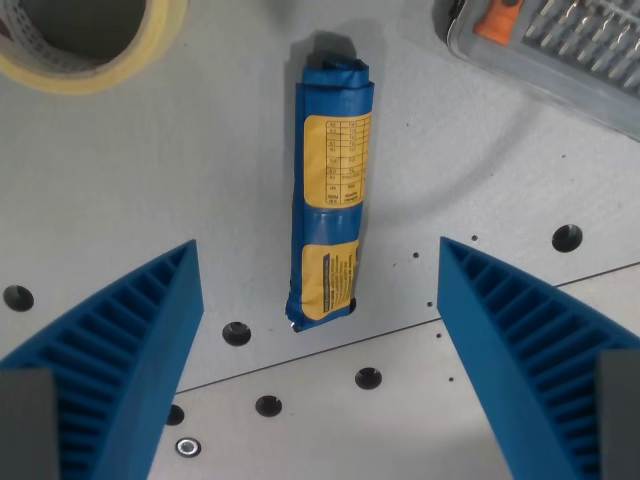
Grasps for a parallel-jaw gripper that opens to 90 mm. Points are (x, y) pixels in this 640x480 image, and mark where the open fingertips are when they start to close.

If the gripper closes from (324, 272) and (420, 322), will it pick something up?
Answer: No

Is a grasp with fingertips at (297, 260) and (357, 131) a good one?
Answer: No

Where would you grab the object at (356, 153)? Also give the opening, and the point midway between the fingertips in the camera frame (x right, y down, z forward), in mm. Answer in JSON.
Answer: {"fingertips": [[273, 195], [379, 200]], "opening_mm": 60, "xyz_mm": [2, -27, 340]}

